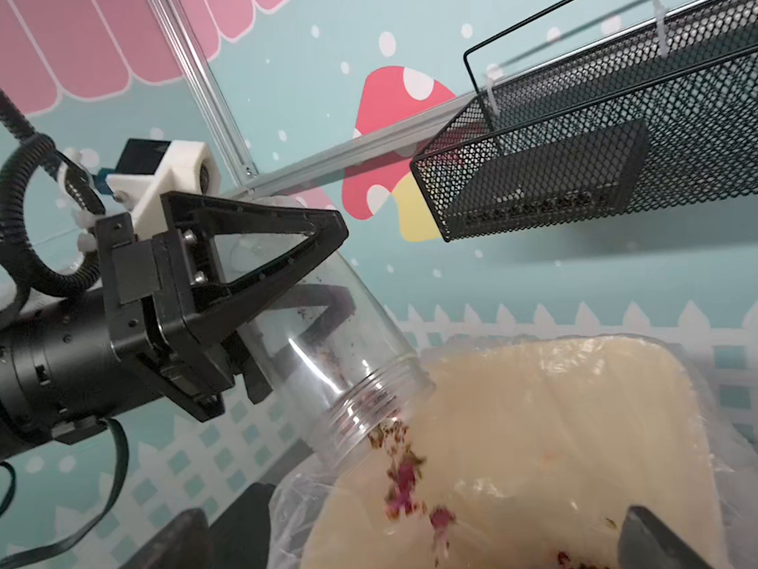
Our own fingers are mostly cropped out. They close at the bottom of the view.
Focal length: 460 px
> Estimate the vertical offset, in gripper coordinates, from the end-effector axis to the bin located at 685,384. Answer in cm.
Down: 7.6 cm
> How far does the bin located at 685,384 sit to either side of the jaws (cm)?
Right: 15.2 cm
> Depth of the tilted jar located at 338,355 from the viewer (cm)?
21.0 cm
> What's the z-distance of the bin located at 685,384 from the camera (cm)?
26.1 cm
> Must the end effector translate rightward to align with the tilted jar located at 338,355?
No
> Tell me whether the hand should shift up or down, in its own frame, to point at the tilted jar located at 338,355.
Down
